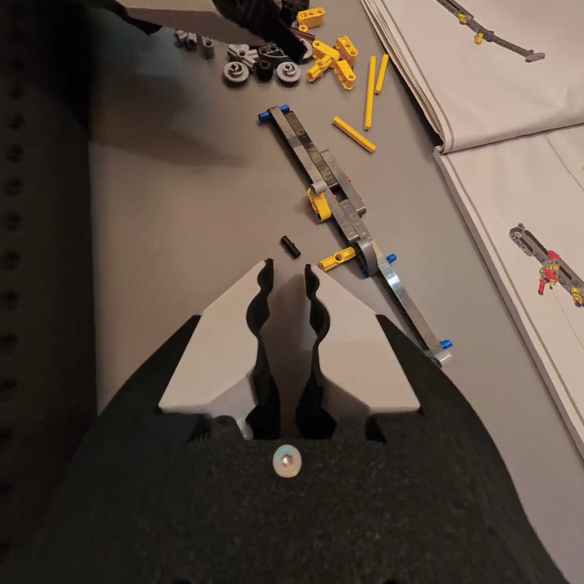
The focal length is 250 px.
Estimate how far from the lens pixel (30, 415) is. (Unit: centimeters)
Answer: ~11.4 cm.
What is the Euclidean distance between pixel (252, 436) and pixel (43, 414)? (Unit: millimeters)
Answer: ~99 mm.
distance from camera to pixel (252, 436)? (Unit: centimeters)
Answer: ~13.6 cm.
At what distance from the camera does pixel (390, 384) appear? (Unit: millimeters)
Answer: ~69 mm.
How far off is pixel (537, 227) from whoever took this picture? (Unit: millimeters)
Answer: ~178 mm.
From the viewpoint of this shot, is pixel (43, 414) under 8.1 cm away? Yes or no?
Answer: No.
